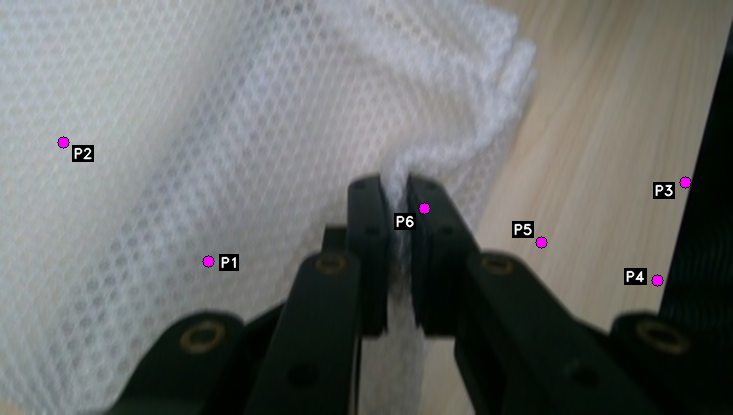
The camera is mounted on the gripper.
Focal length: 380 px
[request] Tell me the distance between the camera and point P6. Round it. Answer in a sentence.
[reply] It's about 0.09 m away.
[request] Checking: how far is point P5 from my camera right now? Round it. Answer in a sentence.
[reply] It's roughly 0.13 m from the lens.
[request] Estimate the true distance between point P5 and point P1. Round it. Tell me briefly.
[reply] 0.11 m or so.
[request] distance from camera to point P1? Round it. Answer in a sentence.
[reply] I'd say 0.10 m.
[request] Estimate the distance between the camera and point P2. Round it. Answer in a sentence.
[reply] The camera is 0.12 m from point P2.
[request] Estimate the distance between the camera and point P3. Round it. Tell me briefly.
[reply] Approximately 0.14 m.
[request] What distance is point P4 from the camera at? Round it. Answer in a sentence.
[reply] I'd estimate 0.13 m.
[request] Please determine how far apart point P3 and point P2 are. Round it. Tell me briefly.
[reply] Straight line: 0.23 m.
